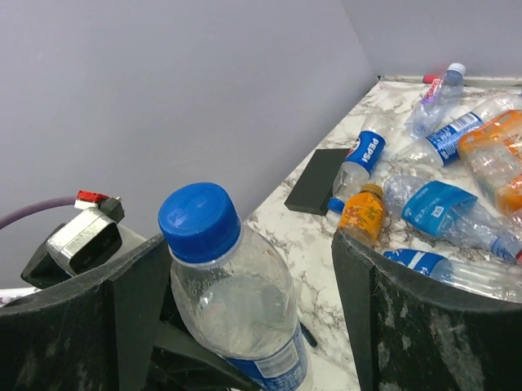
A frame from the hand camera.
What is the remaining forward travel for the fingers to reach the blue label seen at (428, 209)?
Estimated 197 mm.

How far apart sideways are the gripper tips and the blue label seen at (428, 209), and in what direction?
242 mm right, approximately.

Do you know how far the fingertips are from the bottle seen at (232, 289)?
It's 36 mm.

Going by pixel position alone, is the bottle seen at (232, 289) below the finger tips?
Yes.

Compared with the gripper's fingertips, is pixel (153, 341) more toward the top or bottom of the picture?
Pixel (153, 341) is closer to the bottom edge than the gripper's fingertips.

